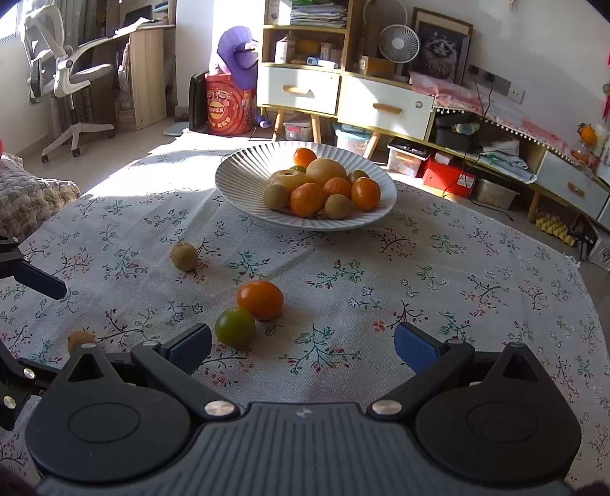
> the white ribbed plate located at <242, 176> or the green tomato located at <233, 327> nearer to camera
green tomato
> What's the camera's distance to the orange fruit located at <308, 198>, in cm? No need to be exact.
27
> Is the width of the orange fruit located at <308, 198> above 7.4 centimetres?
No.
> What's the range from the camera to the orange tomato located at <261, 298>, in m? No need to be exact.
0.20
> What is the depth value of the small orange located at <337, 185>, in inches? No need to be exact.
11
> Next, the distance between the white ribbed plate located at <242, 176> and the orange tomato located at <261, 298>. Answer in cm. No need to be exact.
18
